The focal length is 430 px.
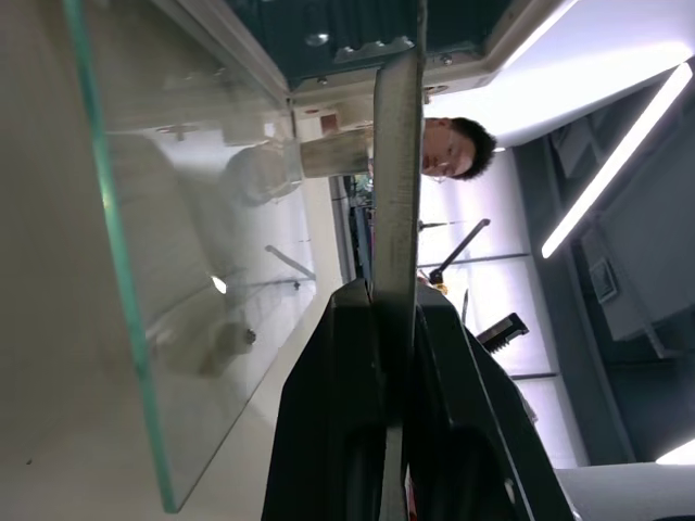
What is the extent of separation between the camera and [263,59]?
25.0cm

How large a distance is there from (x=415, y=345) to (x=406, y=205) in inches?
0.90

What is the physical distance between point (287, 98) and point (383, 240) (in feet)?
0.949

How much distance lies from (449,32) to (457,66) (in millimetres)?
25

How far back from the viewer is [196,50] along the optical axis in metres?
0.183

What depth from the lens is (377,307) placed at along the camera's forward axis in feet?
0.241

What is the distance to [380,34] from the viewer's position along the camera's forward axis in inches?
12.13

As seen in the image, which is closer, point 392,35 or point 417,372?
point 417,372

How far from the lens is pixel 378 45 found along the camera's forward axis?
0.310 metres

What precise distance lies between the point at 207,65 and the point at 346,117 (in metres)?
0.179

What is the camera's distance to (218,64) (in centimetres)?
20.8

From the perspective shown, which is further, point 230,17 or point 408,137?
point 230,17

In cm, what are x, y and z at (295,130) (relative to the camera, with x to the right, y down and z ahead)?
(-4.5, -11.9, 38.1)

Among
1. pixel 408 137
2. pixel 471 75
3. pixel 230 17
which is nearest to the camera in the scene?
pixel 408 137

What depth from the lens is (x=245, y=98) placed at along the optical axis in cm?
24.5

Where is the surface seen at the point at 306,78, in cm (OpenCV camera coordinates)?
(-3.0, -14.1, 32.2)

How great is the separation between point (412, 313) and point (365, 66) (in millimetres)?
290

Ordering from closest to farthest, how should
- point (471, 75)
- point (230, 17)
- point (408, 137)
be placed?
point (408, 137) < point (230, 17) < point (471, 75)

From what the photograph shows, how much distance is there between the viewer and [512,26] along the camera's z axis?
0.807 feet

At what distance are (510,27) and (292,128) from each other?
179mm

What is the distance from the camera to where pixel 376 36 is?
1.014 ft

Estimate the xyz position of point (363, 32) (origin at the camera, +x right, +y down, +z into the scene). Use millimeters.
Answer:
(12, -170, 310)

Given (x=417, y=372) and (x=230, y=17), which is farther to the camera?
(x=230, y=17)
